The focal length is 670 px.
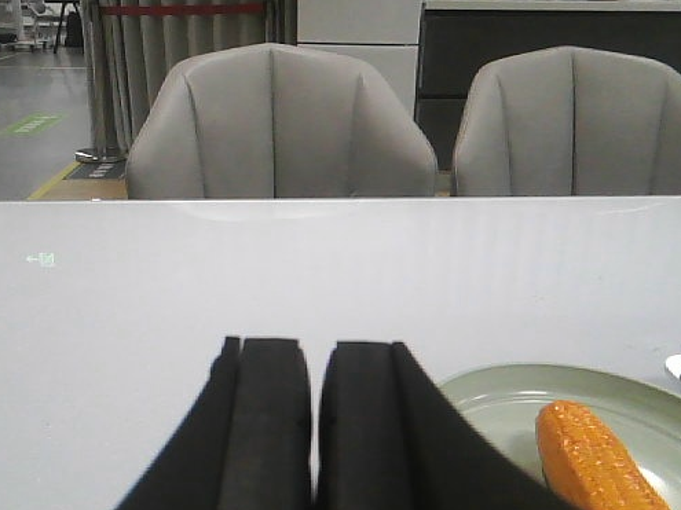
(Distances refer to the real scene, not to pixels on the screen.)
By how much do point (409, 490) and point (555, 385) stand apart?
1.299 feet

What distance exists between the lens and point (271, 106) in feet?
3.72

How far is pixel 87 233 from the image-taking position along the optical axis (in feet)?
2.42

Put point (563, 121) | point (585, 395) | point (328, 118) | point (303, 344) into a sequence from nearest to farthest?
point (585, 395), point (303, 344), point (328, 118), point (563, 121)

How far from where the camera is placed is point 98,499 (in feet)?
1.21

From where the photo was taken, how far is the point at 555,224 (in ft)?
2.63

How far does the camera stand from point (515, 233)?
0.77 metres

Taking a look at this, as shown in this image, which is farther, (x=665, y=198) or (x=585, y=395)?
(x=665, y=198)

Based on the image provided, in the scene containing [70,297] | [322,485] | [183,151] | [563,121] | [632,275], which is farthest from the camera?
[563,121]

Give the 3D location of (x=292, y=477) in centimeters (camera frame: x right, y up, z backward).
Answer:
(-0.6, -2.6, -8.1)

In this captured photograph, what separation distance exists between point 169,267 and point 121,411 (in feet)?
0.78

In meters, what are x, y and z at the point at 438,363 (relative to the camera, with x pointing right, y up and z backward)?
(0.072, -0.080, -0.507)

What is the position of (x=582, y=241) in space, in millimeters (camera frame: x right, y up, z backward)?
(266, 16, -756)

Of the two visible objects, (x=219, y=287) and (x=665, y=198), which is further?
(x=665, y=198)

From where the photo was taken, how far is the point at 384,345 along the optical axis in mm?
114

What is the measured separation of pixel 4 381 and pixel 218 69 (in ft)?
2.42

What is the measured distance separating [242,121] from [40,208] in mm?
396

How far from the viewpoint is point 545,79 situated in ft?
3.89

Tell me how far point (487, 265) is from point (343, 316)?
0.19 m

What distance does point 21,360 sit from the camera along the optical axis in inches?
19.52

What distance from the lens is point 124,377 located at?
47.9 centimetres

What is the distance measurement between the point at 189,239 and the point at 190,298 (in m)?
0.15
